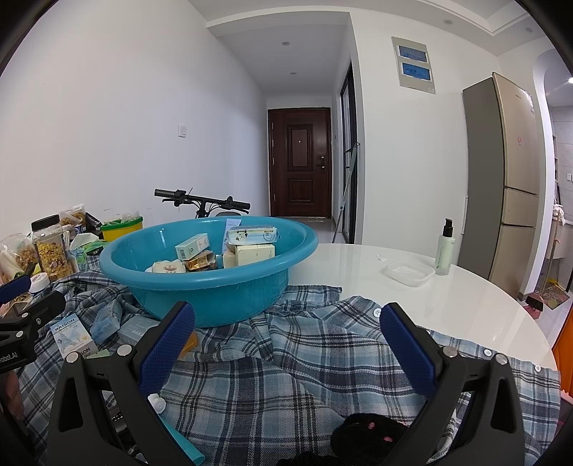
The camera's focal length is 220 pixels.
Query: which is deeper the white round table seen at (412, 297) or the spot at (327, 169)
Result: spot at (327, 169)
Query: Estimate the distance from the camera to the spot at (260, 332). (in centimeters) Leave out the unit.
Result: 24
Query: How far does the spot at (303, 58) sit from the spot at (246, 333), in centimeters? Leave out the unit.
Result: 321
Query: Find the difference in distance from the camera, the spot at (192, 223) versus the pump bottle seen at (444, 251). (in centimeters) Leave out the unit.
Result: 9
